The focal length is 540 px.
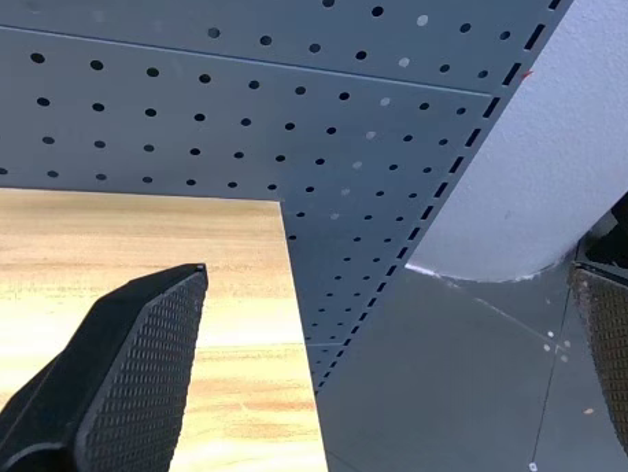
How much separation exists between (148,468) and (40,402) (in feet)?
0.066

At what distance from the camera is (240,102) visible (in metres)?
0.296

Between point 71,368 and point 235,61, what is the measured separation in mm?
232

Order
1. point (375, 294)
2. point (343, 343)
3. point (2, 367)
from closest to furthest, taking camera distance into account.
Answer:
point (2, 367)
point (375, 294)
point (343, 343)

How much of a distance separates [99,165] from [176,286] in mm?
253

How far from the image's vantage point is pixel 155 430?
7.8 centimetres

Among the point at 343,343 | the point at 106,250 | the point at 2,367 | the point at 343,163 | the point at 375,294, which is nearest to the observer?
the point at 2,367

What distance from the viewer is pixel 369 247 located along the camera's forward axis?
453 millimetres

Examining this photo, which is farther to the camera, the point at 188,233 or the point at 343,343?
the point at 343,343

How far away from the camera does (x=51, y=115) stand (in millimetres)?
283

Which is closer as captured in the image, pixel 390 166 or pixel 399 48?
pixel 399 48

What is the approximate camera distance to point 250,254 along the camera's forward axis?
1.060 ft

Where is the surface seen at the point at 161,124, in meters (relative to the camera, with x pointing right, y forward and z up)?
(-0.084, 0.299, 0.062)

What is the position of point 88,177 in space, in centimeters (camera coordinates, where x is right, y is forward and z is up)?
(-13.2, 32.0, 3.5)

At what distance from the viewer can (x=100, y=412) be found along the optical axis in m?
0.063

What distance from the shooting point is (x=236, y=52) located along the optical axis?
0.270 metres

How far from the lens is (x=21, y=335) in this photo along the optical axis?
0.849ft

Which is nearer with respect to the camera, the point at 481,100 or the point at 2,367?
the point at 2,367

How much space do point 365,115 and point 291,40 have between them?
0.072m

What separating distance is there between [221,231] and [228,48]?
0.358ft

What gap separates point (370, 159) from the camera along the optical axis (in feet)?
1.167

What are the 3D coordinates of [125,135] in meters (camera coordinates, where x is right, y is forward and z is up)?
(-0.104, 0.300, 0.056)

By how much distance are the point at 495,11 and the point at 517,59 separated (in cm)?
4.3
